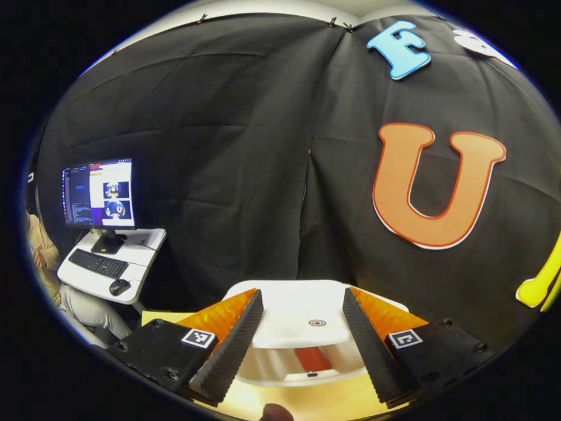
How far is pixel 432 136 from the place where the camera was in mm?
262

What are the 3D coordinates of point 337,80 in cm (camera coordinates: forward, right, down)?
(47.7, 17.0, -51.3)

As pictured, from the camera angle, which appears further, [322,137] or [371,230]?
[322,137]

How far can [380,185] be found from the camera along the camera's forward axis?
1.295 ft

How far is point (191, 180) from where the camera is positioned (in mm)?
726

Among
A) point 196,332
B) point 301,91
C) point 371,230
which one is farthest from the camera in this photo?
point 301,91

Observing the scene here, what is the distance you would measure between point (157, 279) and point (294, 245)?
0.779 m

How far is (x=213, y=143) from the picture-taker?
65.9 centimetres

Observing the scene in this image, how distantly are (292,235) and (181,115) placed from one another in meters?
0.741

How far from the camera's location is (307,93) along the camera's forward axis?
0.547 m

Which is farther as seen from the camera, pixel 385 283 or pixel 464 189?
pixel 385 283

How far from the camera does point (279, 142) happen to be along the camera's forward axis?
61.7 centimetres

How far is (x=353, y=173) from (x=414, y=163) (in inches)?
7.19

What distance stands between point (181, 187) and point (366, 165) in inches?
28.50

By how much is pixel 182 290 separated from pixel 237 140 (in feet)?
3.278

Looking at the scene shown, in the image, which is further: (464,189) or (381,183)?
(381,183)

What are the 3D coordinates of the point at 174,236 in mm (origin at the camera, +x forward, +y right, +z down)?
(827, -540, 139)

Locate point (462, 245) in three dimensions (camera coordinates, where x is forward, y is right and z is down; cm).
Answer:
(21.2, 32.5, 7.0)

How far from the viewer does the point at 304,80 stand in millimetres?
525

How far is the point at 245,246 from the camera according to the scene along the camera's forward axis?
2.514 ft

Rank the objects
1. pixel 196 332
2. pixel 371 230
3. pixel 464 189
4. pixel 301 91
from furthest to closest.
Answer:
pixel 301 91 > pixel 371 230 > pixel 464 189 > pixel 196 332

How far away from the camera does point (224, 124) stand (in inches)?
24.60

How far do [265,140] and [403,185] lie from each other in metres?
0.477
